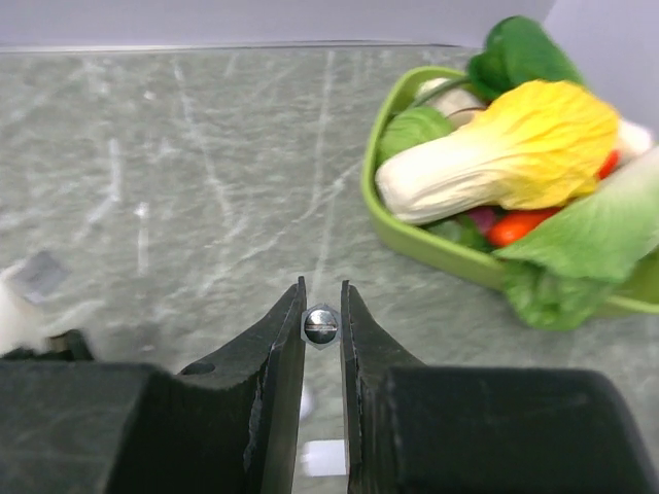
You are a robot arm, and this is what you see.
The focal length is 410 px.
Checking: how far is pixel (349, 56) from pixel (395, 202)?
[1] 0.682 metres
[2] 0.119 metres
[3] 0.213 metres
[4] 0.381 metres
[4] 0.381 metres
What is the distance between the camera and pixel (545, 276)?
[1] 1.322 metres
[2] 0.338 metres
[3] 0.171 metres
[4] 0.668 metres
[2] 0.338 metres
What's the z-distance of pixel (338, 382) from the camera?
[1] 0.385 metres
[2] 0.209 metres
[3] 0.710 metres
[1] 0.385 metres
